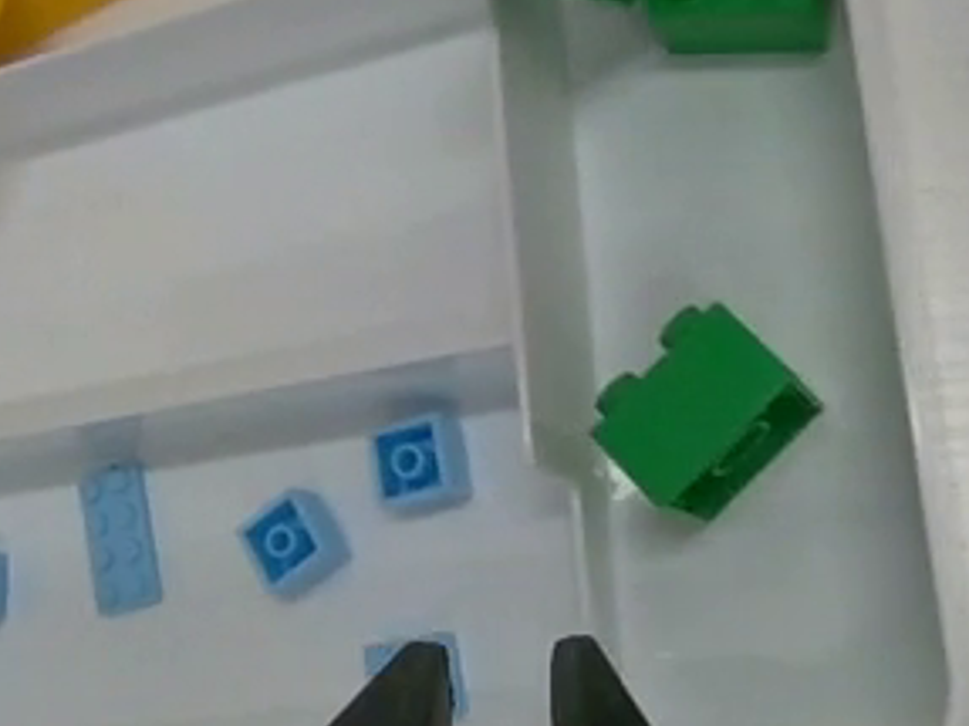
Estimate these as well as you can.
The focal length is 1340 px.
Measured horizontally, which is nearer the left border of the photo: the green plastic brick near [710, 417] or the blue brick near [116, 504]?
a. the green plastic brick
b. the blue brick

b. the blue brick

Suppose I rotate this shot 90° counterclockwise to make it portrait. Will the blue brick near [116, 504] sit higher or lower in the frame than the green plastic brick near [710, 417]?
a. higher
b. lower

b. lower

